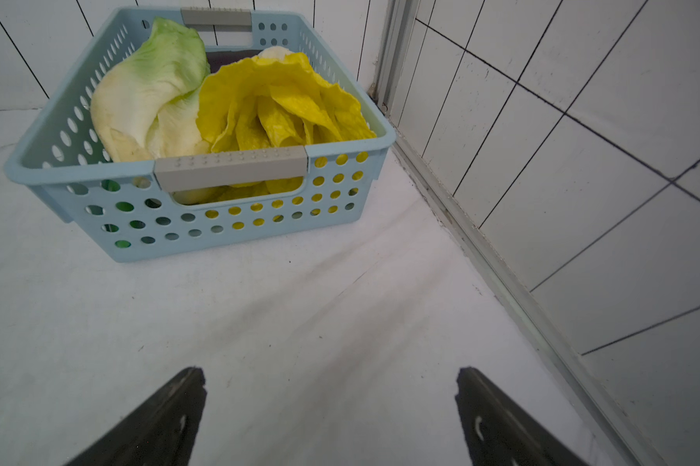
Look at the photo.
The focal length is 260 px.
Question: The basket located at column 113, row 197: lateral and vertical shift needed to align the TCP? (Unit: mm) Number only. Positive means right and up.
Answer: -117, 41

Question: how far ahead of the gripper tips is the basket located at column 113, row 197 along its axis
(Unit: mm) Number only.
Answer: 70

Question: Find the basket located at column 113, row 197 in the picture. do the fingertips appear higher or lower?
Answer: lower

